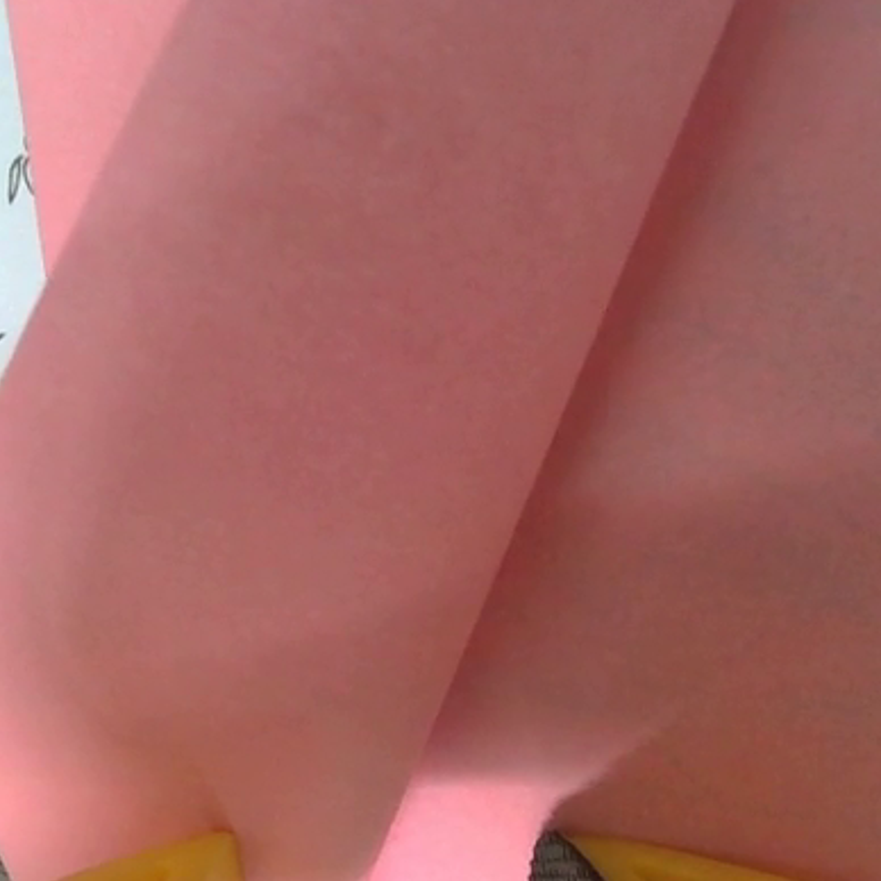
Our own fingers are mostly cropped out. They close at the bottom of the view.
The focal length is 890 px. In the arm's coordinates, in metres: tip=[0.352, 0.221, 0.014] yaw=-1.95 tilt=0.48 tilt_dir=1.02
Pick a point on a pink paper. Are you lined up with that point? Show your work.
Pink paper: at (811, 559)
Spot straight below the gripper: (429, 838)
Gap right in the image ≈ 0.033 m
Gap up in the image ≈ 0.039 m
Image right, in the arm's axes = (cos(yaw), sin(yaw)) = (cos(-1.95), sin(-1.95)) = (-0.370, -0.929)
Image up, in the arm's axes = (-sin(yaw), cos(yaw)) = (0.929, -0.370)
Move = gap right * image right + gap up * image up = 0.033 * (-0.370, -0.929) + 0.039 * (0.929, -0.370) = (0.024, -0.045) m
Target = tip + move = (0.352, 0.221) + (0.024, -0.045) = (0.376, 0.176) m
Distance to move = sqrt(0.024^2 + (-0.045)^2) = 0.051 m
Lined up (within 0.02 m)? 0.051 >= 0.02, so no
